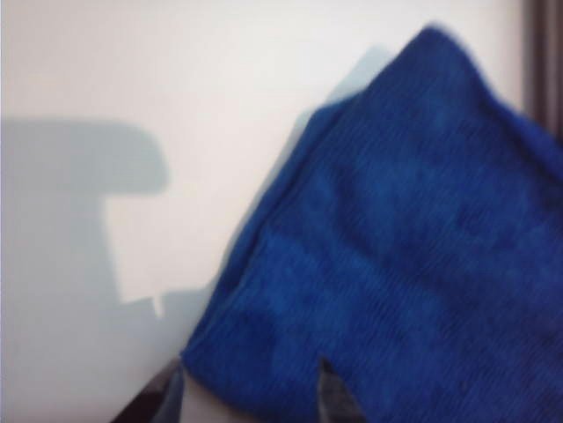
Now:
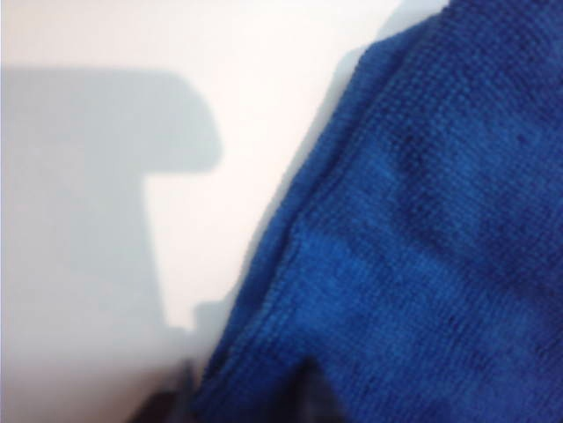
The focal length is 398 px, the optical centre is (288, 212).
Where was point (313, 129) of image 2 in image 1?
[278, 162]
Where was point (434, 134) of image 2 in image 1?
[358, 168]
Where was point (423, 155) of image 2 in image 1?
[352, 182]
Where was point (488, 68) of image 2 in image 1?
[393, 126]
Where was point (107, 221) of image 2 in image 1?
[121, 222]
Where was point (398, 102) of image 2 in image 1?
[334, 146]
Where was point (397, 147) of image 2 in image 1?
[334, 176]
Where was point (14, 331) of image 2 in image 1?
[38, 305]
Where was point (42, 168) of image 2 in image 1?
[75, 180]
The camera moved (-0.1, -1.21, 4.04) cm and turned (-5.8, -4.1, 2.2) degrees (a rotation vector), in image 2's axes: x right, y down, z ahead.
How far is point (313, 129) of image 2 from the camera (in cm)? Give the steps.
Same point in image 1: (278, 162)
Lens distortion: small
Corrected for the turn = (278, 162) rotated by (5.8, 4.1, -2.2) degrees = (304, 120)
Shift in x = 304 - 313 = -9 px, too small to triangulate
Depth by eye ~ 11.5 cm
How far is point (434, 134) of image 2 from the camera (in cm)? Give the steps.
Same point in image 1: (358, 168)
Lens distortion: small
Corrected for the turn = (358, 168) rotated by (5.8, 4.1, -2.2) degrees = (387, 122)
Shift in x = 387 - 434 = -47 px
Pixels from centre = 387 - 288 = 99 px
Depth = (focal length * move right - pixels from centre * move ahead) / shift = (398 * (-0.1) - 99 * 4.04) / (-47) = (-39.8 - 399.96) / (-47) = -439.76 / (-47) = 9.4 cm
